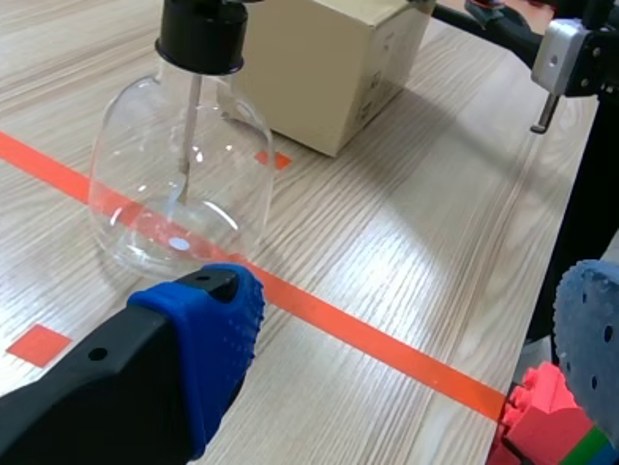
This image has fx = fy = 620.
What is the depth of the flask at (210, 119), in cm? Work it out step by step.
Physical size ≈ 7.7 cm
Edge pixels: (113, 100), (271, 132)
Size in pixels = √((271 - 113)² + (132 - 100)²) = 161 px
Distance = focal length × physical size / size in pixels = 620 × 7.7 / 161 = 29.7 cm
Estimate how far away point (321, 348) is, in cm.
32.8
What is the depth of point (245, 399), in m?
0.293
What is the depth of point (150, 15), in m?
0.563
